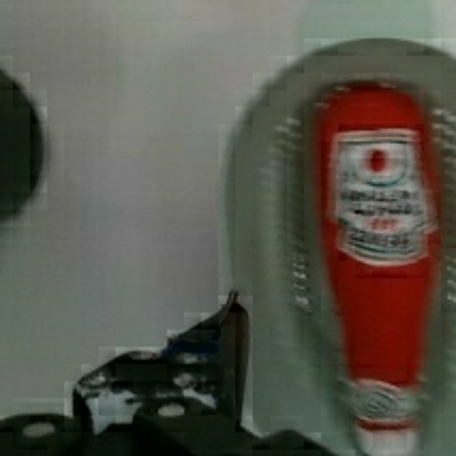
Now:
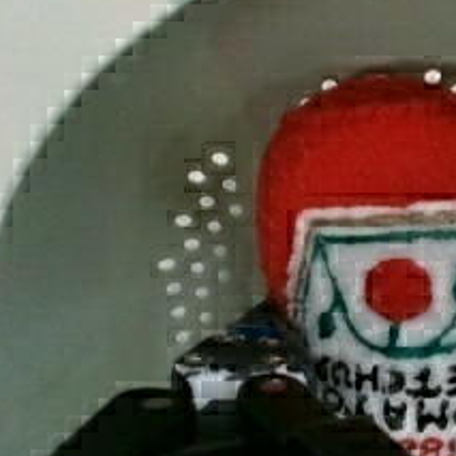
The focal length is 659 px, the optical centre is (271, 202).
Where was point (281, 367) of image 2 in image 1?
on the gripper
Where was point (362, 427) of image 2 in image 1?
on the gripper
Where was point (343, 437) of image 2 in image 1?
on the gripper
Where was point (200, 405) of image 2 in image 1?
on the gripper
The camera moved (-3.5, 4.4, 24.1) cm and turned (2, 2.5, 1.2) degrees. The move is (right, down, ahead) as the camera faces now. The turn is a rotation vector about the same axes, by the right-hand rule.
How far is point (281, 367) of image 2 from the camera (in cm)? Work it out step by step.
In image 1: it moves with the camera, so can't triangulate
Depth ~ 11.8 cm
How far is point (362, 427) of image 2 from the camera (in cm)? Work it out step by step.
In image 1: it moves with the camera, so can't triangulate
Depth ~ 9.0 cm
